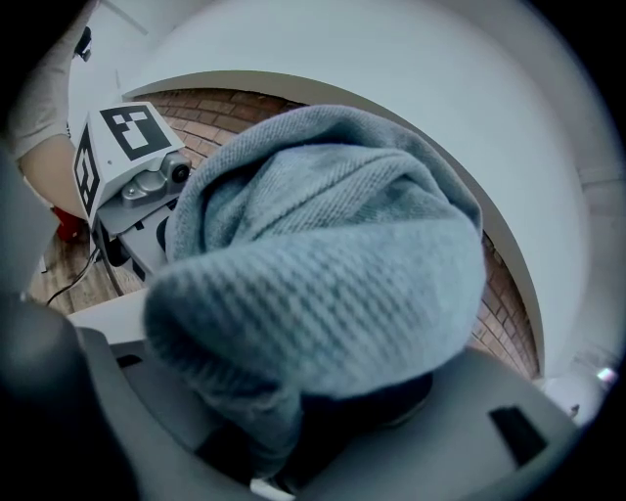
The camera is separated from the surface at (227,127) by 37 cm.
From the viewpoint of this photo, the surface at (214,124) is 38 cm away.
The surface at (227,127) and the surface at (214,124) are 7 cm apart.
